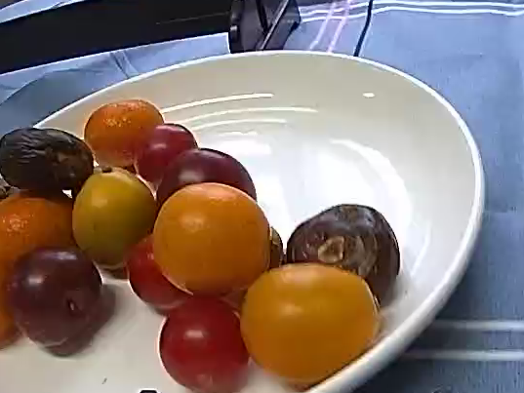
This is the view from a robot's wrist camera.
In a mirror-image copy of this picture, where would the yellow-green fruit near (112, 211) be relative to the dark wrinkled fruit near (351, 237): left or right?
right
From the camera's view, which side of the dark wrinkled fruit near (351, 237) should you push, right or left, to slide it toward the yellow-green fruit near (112, 211)?
right
